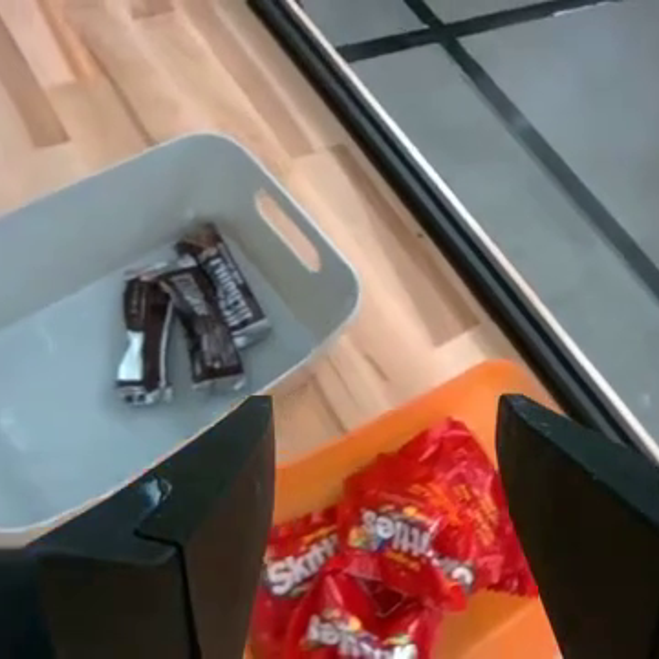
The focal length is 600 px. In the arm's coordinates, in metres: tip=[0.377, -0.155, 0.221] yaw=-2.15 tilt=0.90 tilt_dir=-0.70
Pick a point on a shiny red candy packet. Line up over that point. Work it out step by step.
Shiny red candy packet: at (341, 623)
Going straight down, the gripper lands at: (299, 578)
Offset right in the image ≈ 0.018 m
Offset up in the image ≈ -0.020 m
Image right, in the arm's axes = (cos(yaw), sin(yaw)) = (cos(-2.15), sin(-2.15)) = (-0.547, -0.837)
Image up, in the arm's axes = (-sin(yaw), cos(yaw)) = (0.837, -0.547)
Move = offset right × image right + offset up × image up = 0.018 × (-0.547, -0.837) + (-0.020) × (0.837, -0.547) = (-0.027, -0.004) m
Goal = tip + move = (0.377, -0.155) + (-0.027, -0.004) = (0.350, -0.159) m
Distance to move = √((-0.027)² + (-0.004)²) = 0.027 m
Lined up already (within 0.02 m)? 0.027 ≥ 0.02, so no
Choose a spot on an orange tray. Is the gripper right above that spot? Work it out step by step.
Orange tray: at (500, 628)
Going straight down, the gripper lands at: (299, 578)
Offset right in the image ≈ 0.100 m
Offset up in the image ≈ -0.021 m
Image right, in the arm's axes = (cos(yaw), sin(yaw)) = (cos(-2.15), sin(-2.15)) = (-0.547, -0.837)
Image up, in the arm's axes = (-sin(yaw), cos(yaw)) = (0.837, -0.547)
Move = offset right × image right + offset up × image up = 0.100 × (-0.547, -0.837) + (-0.021) × (0.837, -0.547) = (-0.072, -0.072) m
Goal = tip + move = (0.377, -0.155) + (-0.072, -0.072) = (0.305, -0.227) m
Distance to move = √((-0.072)² + (-0.072)²) = 0.102 m
Lined up (within 0.02 m)? 0.102 ≥ 0.02, so no
